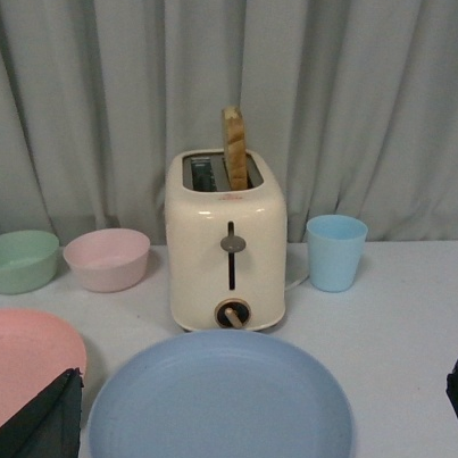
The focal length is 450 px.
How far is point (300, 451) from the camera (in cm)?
38.7
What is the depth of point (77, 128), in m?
0.608
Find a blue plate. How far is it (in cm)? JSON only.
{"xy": [222, 430], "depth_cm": 41.0}
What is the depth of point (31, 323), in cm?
52.5
